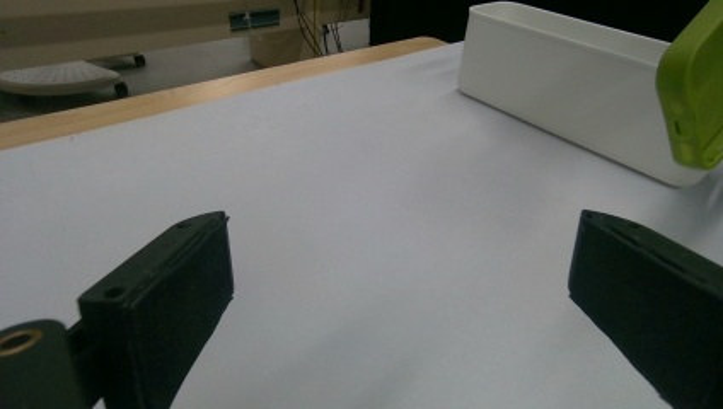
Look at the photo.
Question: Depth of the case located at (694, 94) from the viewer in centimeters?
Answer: 17.7 centimeters.

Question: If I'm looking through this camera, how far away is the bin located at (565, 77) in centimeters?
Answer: Close to 35.8 centimeters.

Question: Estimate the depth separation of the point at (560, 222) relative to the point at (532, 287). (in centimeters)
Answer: Depth difference is 5.2 centimeters.

